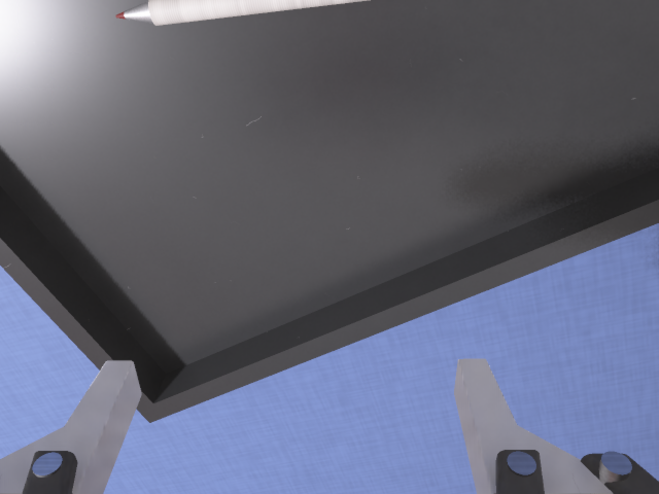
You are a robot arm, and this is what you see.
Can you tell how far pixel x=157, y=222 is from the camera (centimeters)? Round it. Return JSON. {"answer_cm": 21}
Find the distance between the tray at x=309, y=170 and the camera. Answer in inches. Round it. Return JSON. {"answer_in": 8}
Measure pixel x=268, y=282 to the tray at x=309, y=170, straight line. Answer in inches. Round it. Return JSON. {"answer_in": 2}
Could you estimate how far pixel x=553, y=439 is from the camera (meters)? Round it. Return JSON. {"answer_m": 0.26}
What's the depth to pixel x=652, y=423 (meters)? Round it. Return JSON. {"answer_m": 0.25}
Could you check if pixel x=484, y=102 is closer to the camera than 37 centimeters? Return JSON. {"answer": true}
